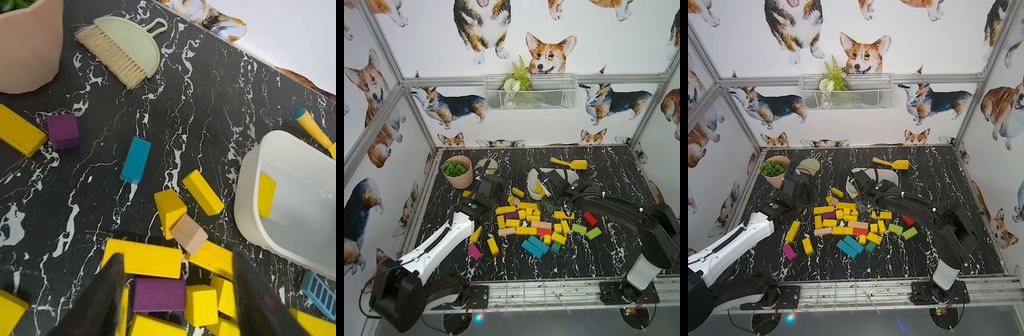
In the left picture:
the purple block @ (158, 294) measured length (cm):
5.8
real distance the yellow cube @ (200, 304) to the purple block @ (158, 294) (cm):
4.7
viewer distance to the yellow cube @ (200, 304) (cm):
22.5
